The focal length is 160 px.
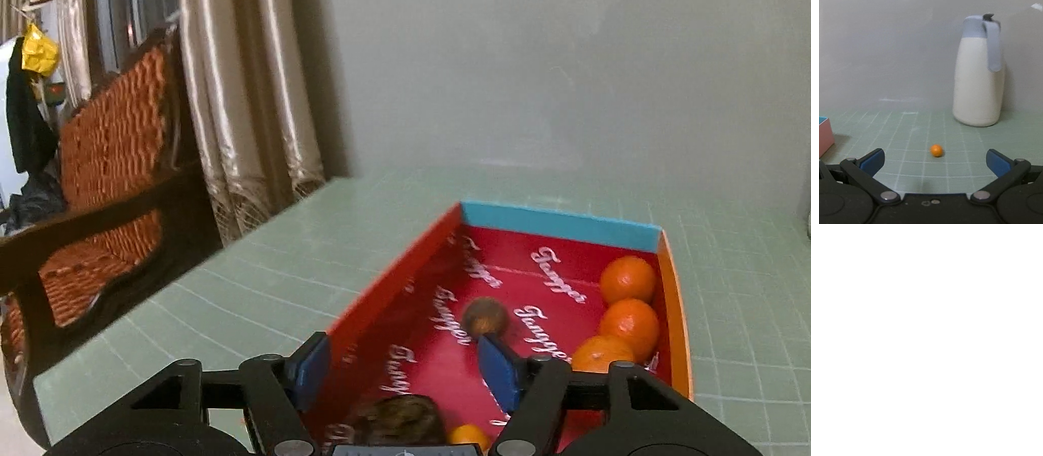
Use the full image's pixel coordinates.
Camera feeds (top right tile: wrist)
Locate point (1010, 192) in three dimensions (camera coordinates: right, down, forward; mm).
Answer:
(33, 34, 53)

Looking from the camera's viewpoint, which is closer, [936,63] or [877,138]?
[877,138]

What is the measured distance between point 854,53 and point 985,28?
414 millimetres

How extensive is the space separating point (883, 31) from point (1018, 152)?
0.494m

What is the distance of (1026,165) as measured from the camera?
75mm

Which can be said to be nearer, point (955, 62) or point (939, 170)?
point (939, 170)

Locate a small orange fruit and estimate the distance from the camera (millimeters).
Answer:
(936, 150), 263 millimeters

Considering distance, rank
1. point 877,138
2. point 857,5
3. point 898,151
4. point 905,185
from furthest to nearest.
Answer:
point 857,5 > point 877,138 > point 898,151 > point 905,185

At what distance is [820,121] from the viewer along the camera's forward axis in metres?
0.274

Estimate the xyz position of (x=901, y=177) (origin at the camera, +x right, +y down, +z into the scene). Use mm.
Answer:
(-44, 98, 220)

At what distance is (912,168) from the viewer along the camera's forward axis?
0.785 ft

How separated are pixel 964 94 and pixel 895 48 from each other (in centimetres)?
25.9

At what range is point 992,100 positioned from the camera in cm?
34.8

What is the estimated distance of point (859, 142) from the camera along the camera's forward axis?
300 millimetres

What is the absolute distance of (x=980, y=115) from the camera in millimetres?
359

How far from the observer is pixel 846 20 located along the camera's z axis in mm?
421

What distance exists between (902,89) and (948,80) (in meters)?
0.148

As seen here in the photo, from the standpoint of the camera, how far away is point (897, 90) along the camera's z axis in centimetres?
49.3
